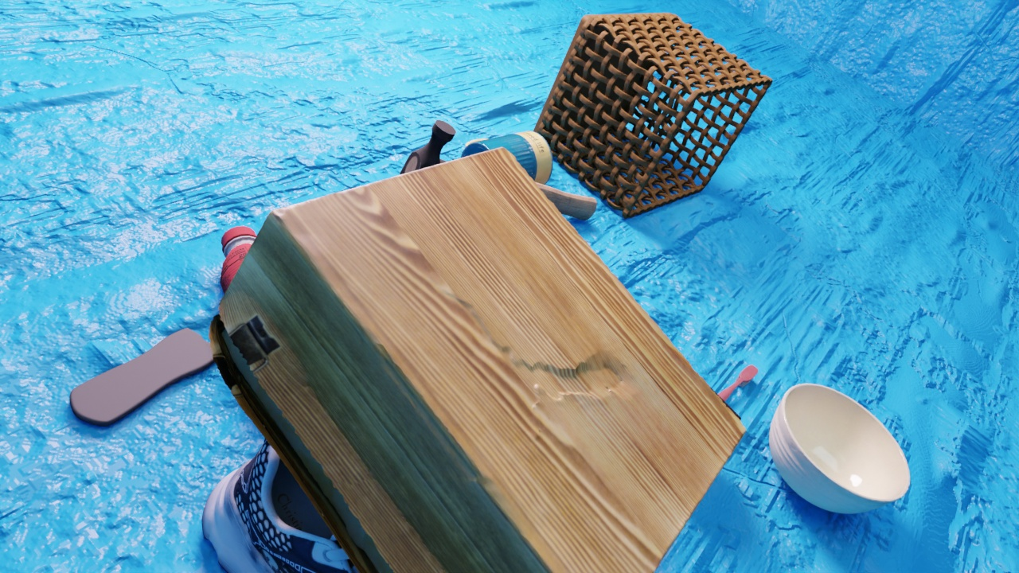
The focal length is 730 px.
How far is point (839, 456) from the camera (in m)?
0.763
